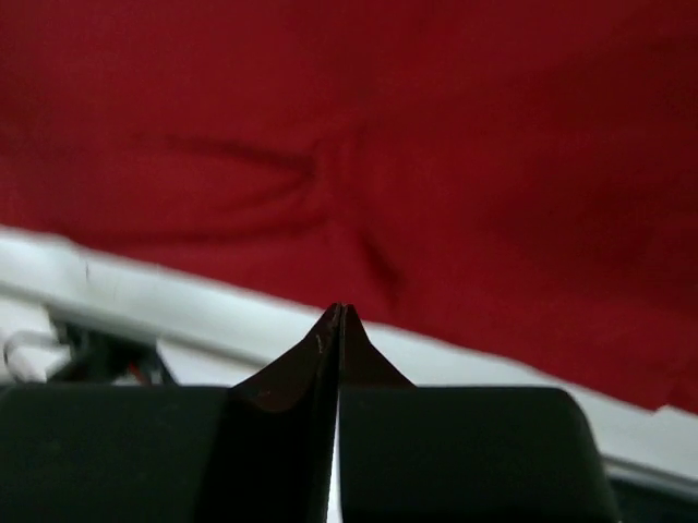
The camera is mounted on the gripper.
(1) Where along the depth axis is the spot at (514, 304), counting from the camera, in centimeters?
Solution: 22.7 cm
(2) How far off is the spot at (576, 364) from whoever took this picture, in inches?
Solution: 9.1 in
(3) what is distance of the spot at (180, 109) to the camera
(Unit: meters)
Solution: 0.249 m
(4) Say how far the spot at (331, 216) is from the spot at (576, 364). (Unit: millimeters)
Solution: 158 mm
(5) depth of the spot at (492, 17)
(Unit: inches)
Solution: 6.3 in
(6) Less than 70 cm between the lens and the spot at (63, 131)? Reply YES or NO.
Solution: YES
